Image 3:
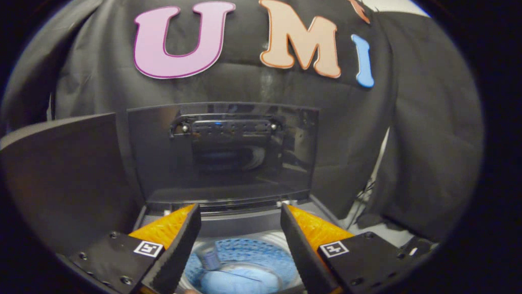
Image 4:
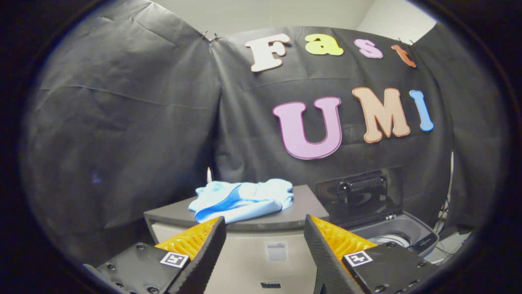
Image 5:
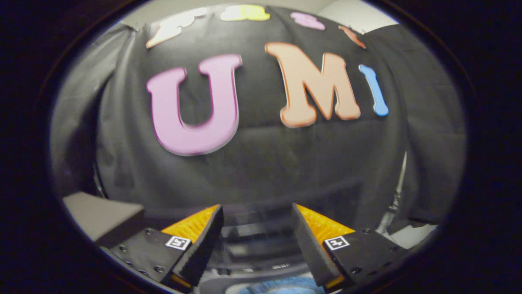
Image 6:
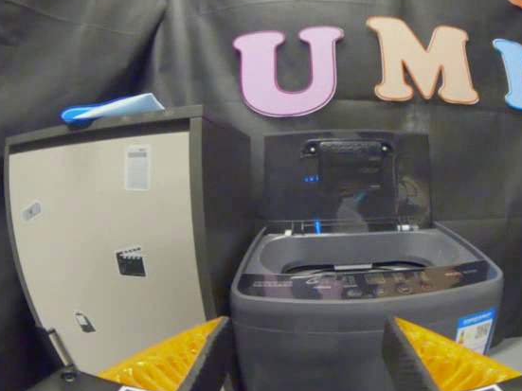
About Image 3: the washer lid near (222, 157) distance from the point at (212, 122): 69 millimetres
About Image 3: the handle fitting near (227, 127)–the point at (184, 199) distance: 181 millimetres
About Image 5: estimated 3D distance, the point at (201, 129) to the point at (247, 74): 205 millimetres
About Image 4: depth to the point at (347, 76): 657 millimetres
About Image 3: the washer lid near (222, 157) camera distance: 274 millimetres
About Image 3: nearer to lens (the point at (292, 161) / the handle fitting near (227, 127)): The handle fitting near (227, 127)
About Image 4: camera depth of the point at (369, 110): 618 millimetres
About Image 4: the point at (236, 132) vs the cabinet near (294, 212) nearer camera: The cabinet near (294, 212)
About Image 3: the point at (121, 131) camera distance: 359 millimetres
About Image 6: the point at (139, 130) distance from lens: 347 millimetres
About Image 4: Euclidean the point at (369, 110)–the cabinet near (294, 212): 674 millimetres
